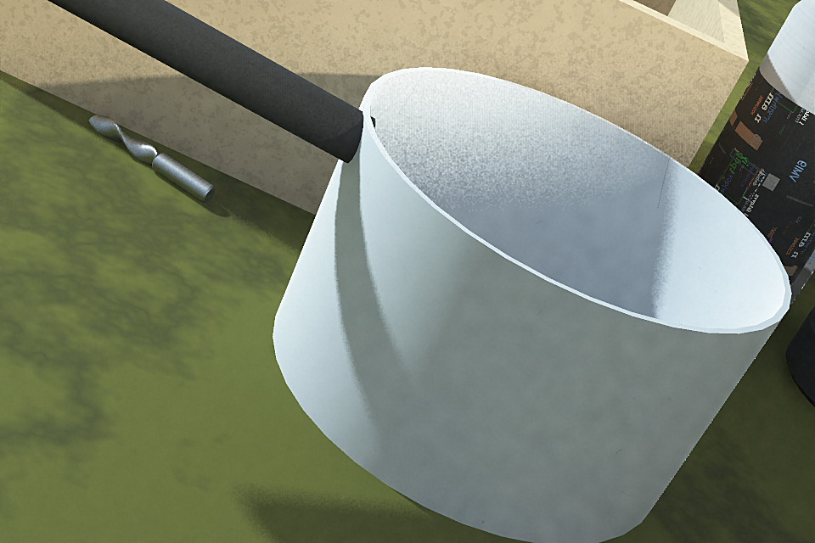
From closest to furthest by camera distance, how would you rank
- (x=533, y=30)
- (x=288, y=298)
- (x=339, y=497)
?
(x=339, y=497)
(x=288, y=298)
(x=533, y=30)

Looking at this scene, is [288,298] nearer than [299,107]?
No

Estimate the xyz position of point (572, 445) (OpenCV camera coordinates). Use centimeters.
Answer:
(6.4, 6.8, 55.2)

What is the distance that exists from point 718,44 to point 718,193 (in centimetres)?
7.2

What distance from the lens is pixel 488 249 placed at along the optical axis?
1.704 feet

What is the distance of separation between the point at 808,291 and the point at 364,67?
38.6 centimetres

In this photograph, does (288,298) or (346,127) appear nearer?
(346,127)

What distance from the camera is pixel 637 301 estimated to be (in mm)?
702

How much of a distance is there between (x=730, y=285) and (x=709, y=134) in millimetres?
505

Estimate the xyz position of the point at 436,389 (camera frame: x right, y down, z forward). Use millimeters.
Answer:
(11, 45, 547)

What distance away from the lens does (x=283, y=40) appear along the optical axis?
705 millimetres

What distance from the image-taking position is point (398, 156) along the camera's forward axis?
67.4cm

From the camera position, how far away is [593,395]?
538 millimetres

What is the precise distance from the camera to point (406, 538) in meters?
0.55

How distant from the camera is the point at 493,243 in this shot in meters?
0.72

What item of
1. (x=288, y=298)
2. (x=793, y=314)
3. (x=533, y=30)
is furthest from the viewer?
(x=793, y=314)

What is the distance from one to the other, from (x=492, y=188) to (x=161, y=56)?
0.22 m

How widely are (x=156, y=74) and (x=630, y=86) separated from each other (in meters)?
0.24

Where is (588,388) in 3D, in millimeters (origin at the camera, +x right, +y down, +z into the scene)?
(69, 44, 536)

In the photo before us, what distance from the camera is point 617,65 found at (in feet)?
2.24

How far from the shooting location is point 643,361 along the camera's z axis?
533 millimetres

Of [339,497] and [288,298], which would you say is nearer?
[339,497]

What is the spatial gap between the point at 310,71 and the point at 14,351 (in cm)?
23.3
